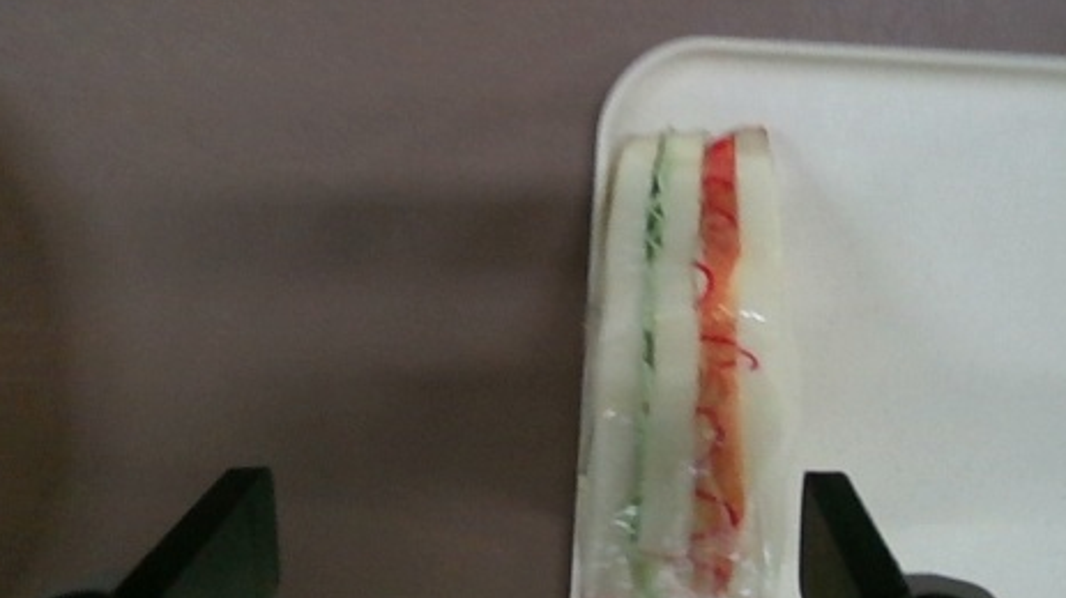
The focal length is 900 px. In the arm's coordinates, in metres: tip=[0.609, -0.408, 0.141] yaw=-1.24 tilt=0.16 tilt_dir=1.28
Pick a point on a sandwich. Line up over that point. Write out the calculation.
Sandwich: at (691, 387)
Spot straight below the gripper: (598, 376)
Error right in the image ≈ 0.025 m
Error up in the image ≈ -0.002 m
Image right, in the arm's axes = (cos(yaw), sin(yaw)) = (cos(-1.24), sin(-1.24)) = (0.325, -0.946)
Image up, in the arm's axes = (-sin(yaw), cos(yaw)) = (0.946, 0.325)
Move = error right * image right + error up * image up = 0.025 * (0.325, -0.946) + (-0.002) * (0.946, 0.325) = (0.006, -0.024) m
Target = tip + move = (0.609, -0.408) + (0.006, -0.024) = (0.615, -0.432) m
Distance to move = sqrt(0.006^2 + (-0.024)^2) = 0.025 m
Lined up to begin with (within 0.02 m)? 0.025 >= 0.02, so no
